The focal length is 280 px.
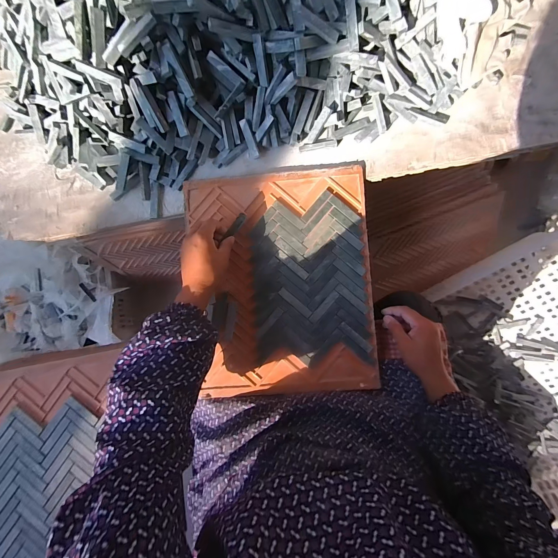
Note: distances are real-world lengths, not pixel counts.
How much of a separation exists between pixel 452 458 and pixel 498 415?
21.40 inches

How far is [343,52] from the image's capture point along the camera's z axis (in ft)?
1.261

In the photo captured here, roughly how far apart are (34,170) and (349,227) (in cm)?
54.4

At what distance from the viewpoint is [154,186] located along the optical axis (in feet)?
1.556

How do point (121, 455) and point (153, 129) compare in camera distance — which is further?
point (153, 129)

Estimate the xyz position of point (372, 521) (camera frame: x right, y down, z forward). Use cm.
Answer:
(7.7, 19.9, 23.0)

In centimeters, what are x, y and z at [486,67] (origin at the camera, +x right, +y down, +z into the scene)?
(30.2, -30.9, 40.9)

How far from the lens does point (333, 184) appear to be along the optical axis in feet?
1.490

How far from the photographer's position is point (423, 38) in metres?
0.409

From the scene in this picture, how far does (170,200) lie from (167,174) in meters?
0.042

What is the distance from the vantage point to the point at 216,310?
458mm

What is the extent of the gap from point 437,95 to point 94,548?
0.671 meters

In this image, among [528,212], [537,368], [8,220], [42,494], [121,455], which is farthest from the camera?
[528,212]

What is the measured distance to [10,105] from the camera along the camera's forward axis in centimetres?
47.6

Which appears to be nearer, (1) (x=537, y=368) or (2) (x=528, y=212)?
(1) (x=537, y=368)

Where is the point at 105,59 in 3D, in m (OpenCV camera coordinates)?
(-0.231, -0.292, 0.374)

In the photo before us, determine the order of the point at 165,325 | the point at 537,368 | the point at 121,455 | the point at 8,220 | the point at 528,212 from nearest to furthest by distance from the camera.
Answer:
the point at 121,455
the point at 165,325
the point at 8,220
the point at 537,368
the point at 528,212

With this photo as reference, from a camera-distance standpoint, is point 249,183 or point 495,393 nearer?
point 249,183

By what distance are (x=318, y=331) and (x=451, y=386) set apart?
198 mm

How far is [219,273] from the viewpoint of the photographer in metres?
0.406

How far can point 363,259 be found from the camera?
44.6cm

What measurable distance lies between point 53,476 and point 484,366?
0.945 meters

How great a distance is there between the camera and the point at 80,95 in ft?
1.338
